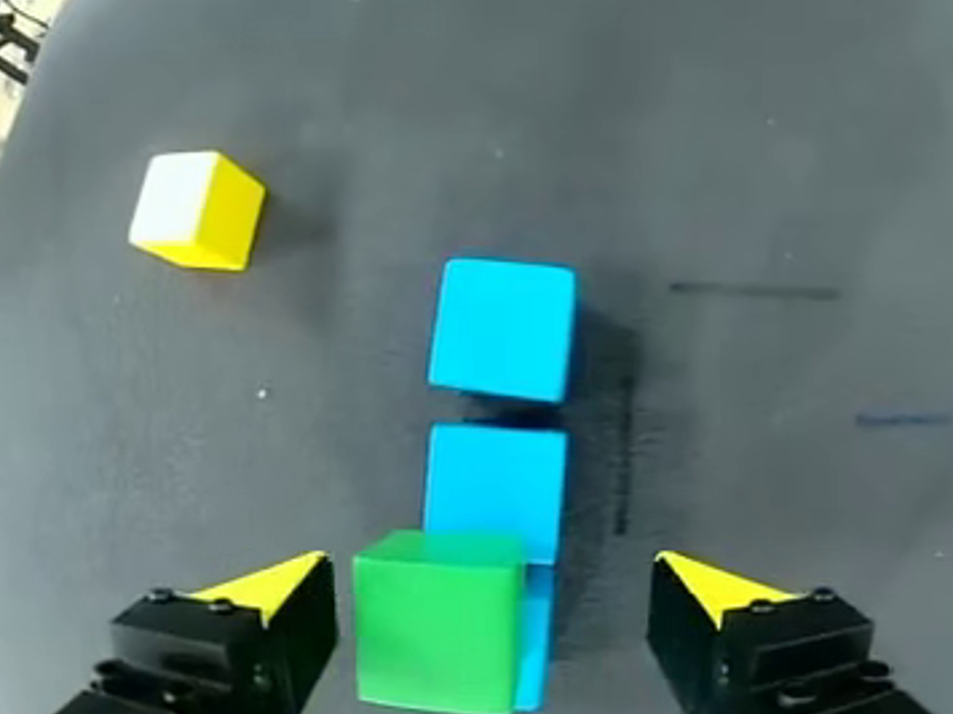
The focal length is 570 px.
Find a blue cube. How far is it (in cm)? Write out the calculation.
Position in the image: (504, 314)
Edge pixels: (436, 320), (572, 336)
Size in the image = √((572 − 436)² + (336 − 320)²) = 137 px
Actual size ≈ 3.1 cm
Distance from the camera = focal length × actual size / size in the image = 570 × 3.1 / 137 = 12.9 cm
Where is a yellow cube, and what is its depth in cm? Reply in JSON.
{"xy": [202, 204], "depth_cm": 14.4}
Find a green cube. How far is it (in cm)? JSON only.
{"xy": [437, 595], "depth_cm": 9.2}
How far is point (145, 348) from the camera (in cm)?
17.5
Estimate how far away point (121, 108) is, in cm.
19.4
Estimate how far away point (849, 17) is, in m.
0.153
